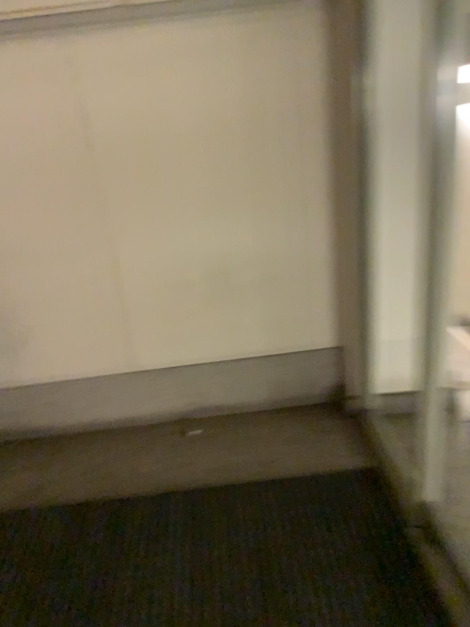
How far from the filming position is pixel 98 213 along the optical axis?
6.91 ft

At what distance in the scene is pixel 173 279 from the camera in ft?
7.31

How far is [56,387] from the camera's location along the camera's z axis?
2.41 meters

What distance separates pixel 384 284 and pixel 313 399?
668mm

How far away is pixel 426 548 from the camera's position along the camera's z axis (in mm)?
1636

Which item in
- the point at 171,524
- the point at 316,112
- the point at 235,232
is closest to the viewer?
the point at 171,524

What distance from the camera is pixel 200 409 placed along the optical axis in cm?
247

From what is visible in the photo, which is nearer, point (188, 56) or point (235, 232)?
point (188, 56)

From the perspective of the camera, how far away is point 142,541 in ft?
5.92

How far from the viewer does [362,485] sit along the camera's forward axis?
6.42ft

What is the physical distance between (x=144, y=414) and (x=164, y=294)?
2.04 ft

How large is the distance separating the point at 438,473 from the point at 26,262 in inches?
69.9

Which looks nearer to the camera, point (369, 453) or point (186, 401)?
point (369, 453)

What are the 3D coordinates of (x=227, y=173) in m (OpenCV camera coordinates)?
(-0.03, -0.53, 2.07)

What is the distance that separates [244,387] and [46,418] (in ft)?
3.16

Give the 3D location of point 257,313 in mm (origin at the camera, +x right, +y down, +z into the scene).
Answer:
(103, 31, 2303)

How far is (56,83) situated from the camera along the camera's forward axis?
6.29 feet

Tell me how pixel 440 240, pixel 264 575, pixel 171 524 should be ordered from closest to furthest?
pixel 440 240, pixel 264 575, pixel 171 524

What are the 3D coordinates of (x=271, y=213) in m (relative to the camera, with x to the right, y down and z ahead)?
(0.16, -0.39, 2.13)

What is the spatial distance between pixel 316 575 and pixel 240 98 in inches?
66.5

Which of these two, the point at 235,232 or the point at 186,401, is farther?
the point at 186,401

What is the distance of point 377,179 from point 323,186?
0.22 m

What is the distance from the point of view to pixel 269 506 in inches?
75.0
